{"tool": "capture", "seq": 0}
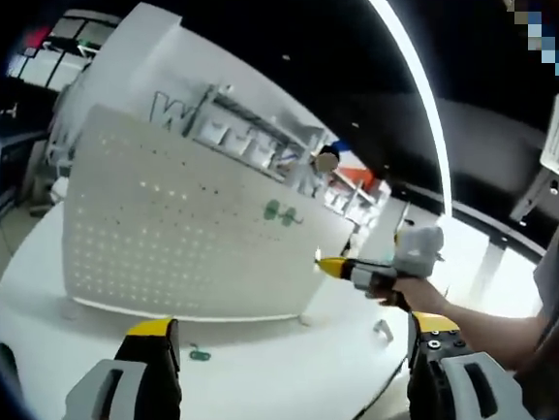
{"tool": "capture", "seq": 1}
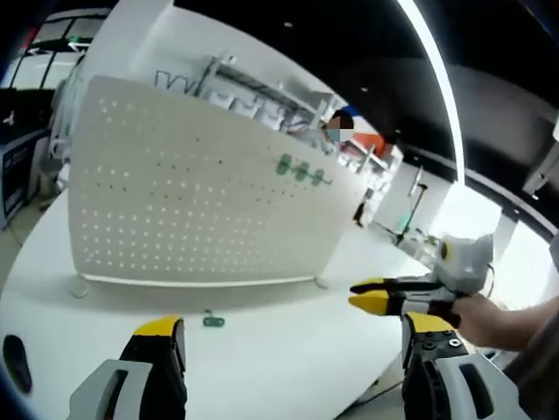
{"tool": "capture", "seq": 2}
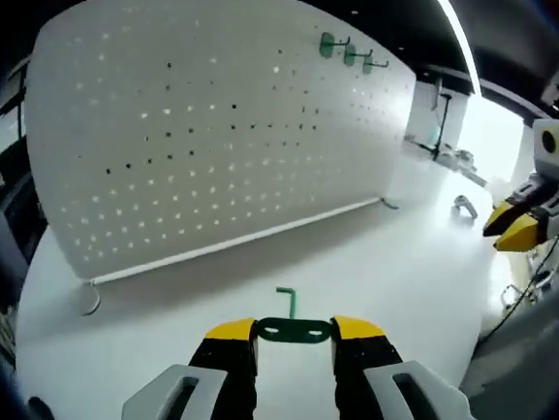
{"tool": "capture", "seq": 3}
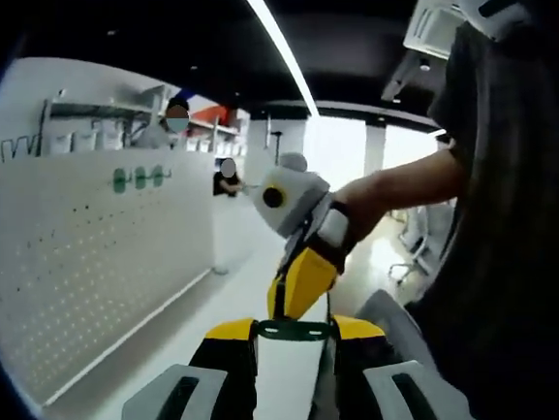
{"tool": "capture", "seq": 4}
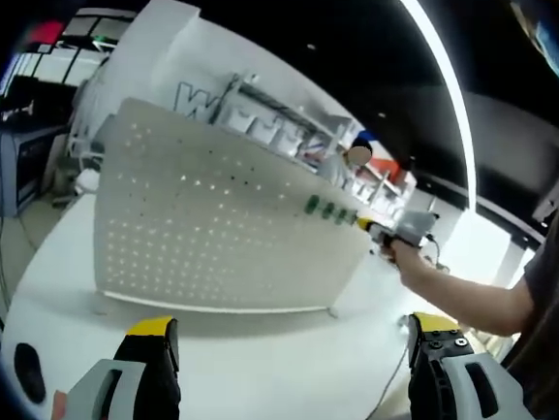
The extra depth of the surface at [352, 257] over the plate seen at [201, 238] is 0.239 metres.
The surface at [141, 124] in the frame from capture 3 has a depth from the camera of 2.434 metres.
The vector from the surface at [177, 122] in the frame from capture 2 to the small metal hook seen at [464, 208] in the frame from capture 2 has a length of 0.924 metres.
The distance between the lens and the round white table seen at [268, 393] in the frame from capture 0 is 0.287 metres.
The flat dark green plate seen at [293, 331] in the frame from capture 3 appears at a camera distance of 0.097 metres.
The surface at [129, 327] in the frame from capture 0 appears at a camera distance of 0.279 metres.
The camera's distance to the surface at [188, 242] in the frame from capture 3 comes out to 0.515 metres.
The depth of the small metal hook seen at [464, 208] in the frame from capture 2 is 0.569 metres.
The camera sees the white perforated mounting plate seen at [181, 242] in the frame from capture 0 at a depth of 0.346 metres.
